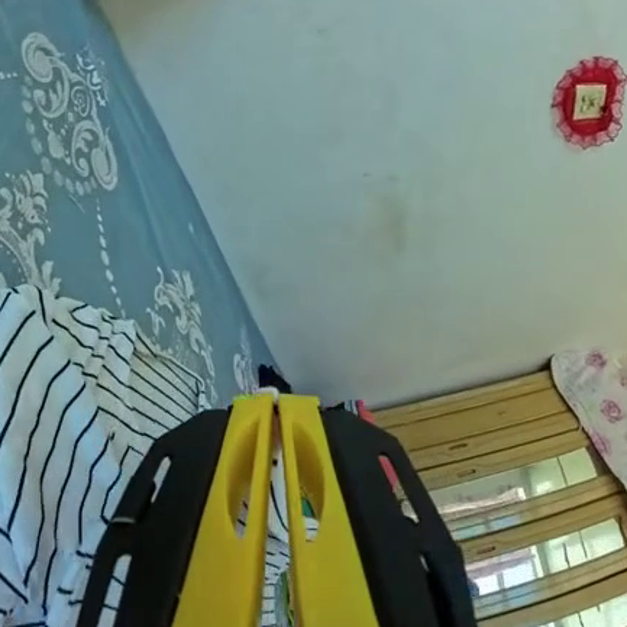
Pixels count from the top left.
Nearer to camera: the spot at (598, 535), or the spot at (157, 410)? the spot at (157, 410)
Identify whichever of the spot at (400, 232) and the spot at (374, 304) lies farther from the camera. the spot at (374, 304)
Which is nearer to the camera, would you say: the spot at (516, 572) or the spot at (168, 155)? the spot at (168, 155)
The spot at (230, 320) — depth? Round it. 1.1 m
